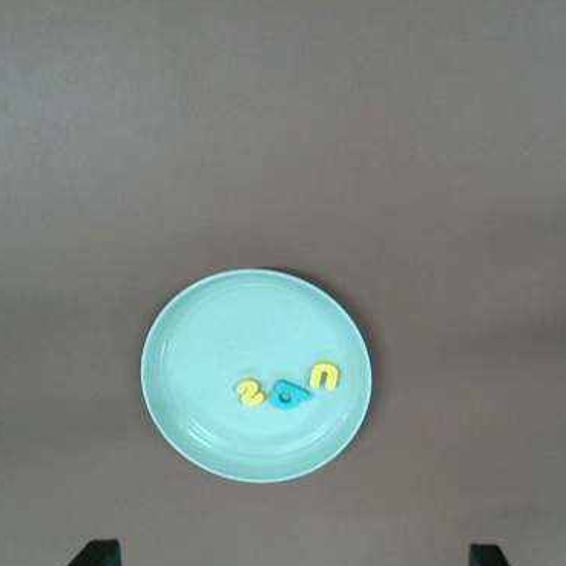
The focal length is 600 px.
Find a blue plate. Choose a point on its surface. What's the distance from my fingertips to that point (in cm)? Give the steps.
Where the fingertips would meet: at (300, 557), depth ≈ 16.4 cm
Blue plate: at (241, 338), depth ≈ 52.2 cm
Forward = object depth − fingertip depth = 52.2 − 16.4 = 35.8 cm
Right of the fingertips ≈ -7.5 cm
Down from the fingertips ≈ -6.3 cm
Total distance = √(forward² + right² + down²) = √(35.8² + (-7.5)² + (-6.3)²) = 37.1 cm
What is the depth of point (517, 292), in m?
0.510
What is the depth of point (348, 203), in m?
0.486
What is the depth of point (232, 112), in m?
0.463
